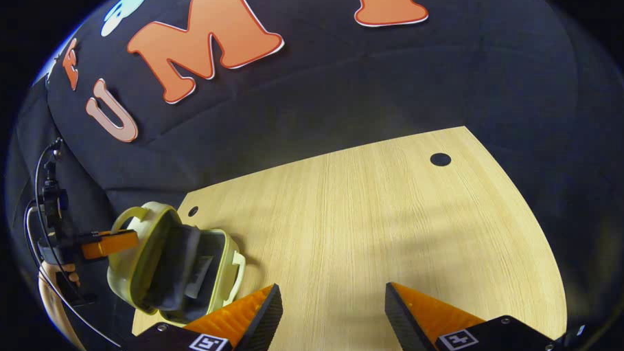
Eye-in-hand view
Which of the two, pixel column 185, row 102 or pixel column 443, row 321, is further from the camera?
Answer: pixel column 185, row 102
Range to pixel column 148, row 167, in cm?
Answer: 69.0
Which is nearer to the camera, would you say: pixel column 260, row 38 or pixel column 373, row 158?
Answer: pixel column 260, row 38
